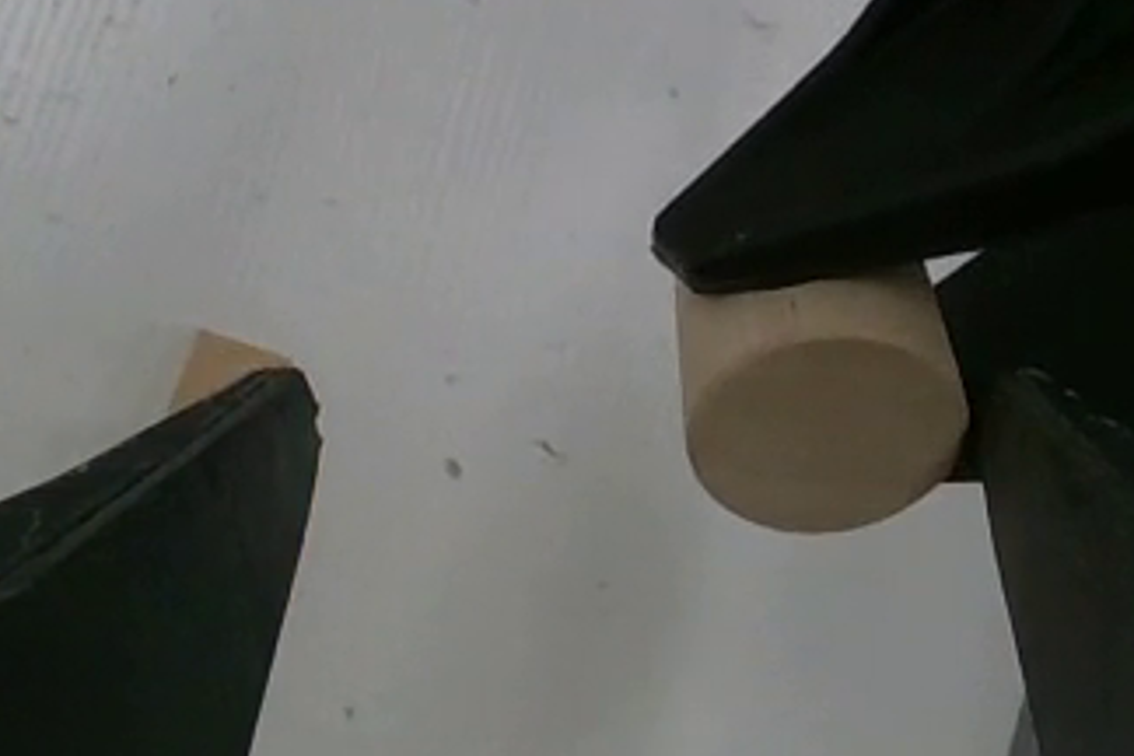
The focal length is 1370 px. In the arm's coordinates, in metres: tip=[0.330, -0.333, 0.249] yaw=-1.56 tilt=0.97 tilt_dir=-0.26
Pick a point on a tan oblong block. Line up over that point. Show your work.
Tan oblong block: at (827, 414)
Where the gripper would land: (638, 399)
Offset right in the picture ≈ 0.017 m
Offset up in the picture ≈ -0.001 m
Picture right, in the arm's axes = (cos(yaw), sin(yaw)) = (cos(-1.56), sin(-1.56)) = (0.011, -1.000)
Picture up, in the arm's axes = (-sin(yaw), cos(yaw)) = (1.000, 0.011)
Move = offset right * picture right + offset up * picture up = 0.017 * (0.011, -1.000) + (-0.001) * (1.000, 0.011) = (-0.001, -0.017) m
New position = tip + move = (0.330, -0.333) + (-0.001, -0.017) = (0.329, -0.350) m
Length of the move = sqrt((-0.001)^2 + (-0.017)^2) = 0.017 m
Lined up already (within 0.02 m)? 0.017 < 0.02, so yes
